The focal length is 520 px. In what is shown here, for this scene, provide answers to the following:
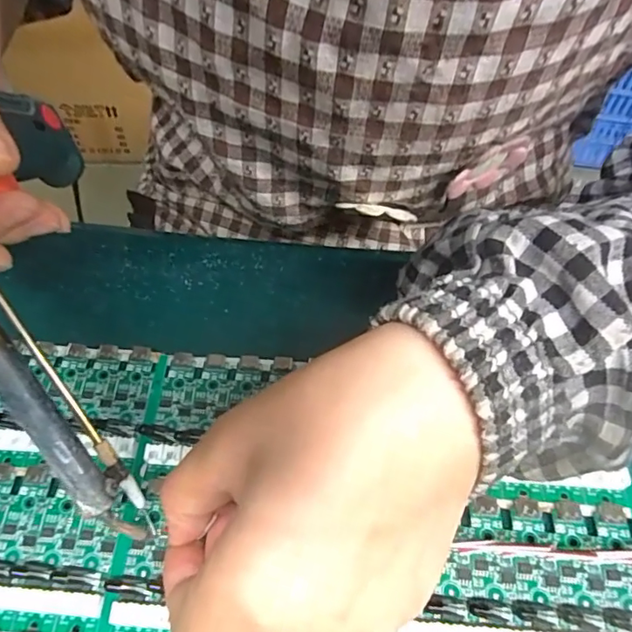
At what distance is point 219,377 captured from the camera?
0.785 feet

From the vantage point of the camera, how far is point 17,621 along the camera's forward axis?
0.17m

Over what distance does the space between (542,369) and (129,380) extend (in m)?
0.17

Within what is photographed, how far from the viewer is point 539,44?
194 mm

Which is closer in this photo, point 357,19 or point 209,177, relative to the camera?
point 357,19

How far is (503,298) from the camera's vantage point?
0.497 ft

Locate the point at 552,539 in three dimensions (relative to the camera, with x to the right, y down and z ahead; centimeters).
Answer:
(9.2, 8.9, 20.3)

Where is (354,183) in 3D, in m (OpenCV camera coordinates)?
(0.016, -0.057, 0.243)

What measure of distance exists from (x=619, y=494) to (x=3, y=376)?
23.5cm

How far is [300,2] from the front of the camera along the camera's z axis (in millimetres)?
191

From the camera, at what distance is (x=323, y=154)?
0.752 ft

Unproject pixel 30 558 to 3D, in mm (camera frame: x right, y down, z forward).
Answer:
(-113, 96, 183)

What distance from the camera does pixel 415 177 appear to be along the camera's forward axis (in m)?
0.24

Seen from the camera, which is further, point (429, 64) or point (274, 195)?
point (274, 195)

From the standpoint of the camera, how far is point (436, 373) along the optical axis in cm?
14.1

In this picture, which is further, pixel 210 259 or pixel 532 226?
pixel 210 259

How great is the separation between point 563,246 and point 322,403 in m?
0.08

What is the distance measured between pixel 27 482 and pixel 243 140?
0.18 m

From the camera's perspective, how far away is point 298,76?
202mm

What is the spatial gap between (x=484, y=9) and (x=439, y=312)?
100 millimetres

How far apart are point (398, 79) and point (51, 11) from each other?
0.866 ft

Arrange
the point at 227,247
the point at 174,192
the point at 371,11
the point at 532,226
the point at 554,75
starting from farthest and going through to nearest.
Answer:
the point at 174,192
the point at 227,247
the point at 554,75
the point at 371,11
the point at 532,226

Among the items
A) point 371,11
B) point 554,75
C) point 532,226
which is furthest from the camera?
point 554,75
